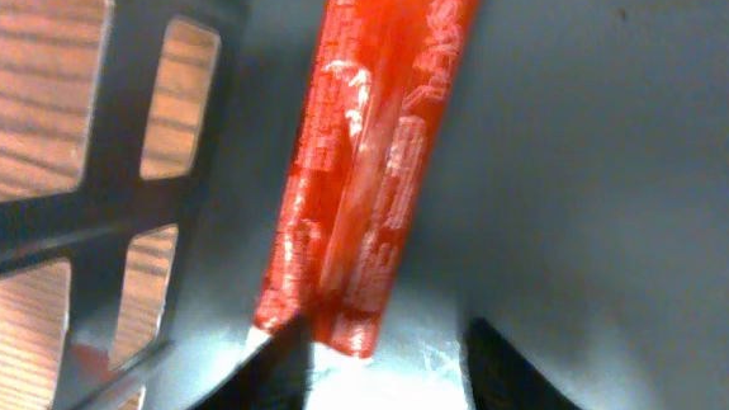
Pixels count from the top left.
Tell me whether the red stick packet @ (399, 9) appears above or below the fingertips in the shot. above
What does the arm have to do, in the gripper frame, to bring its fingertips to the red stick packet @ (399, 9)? right 0.1 inches; up 2.7 inches; forward 0.3 inches
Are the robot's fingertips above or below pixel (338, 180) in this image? below
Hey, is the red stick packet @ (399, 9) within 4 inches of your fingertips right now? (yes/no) yes
